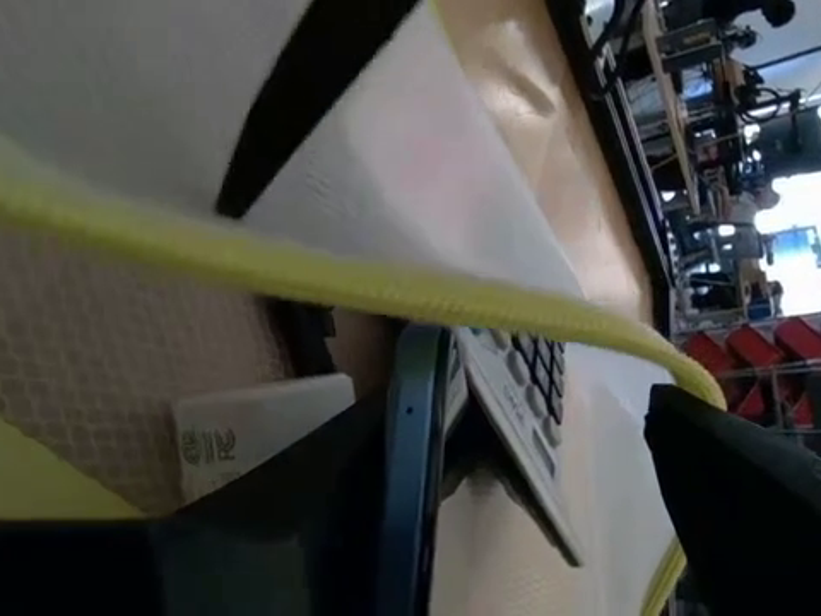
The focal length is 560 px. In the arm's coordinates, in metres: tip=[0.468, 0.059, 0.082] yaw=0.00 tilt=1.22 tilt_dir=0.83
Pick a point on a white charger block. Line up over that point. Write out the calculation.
White charger block: at (238, 425)
Spot straight below the gripper: (242, 438)
Offset right in the picture: about -0.011 m
Offset up in the picture: about 0.001 m
Picture right, in the arm's axes = (cos(yaw), sin(yaw)) = (cos(0.00), sin(0.00)) = (1.000, 0.000)
Picture up, in the arm's axes = (-sin(yaw), cos(yaw)) = (0.000, 1.000)
Move = offset right * picture right + offset up * picture up = -0.011 * (1.000, 0.000) + 0.001 * (0.000, 1.000) = (-0.011, 0.001) m
New position = tip + move = (0.468, 0.059) + (-0.011, 0.001) = (0.457, 0.060) m
Length of the move = sqrt((-0.011)^2 + 0.001^2) = 0.011 m
Lined up already (within 0.02 m)? 0.011 < 0.02, so yes
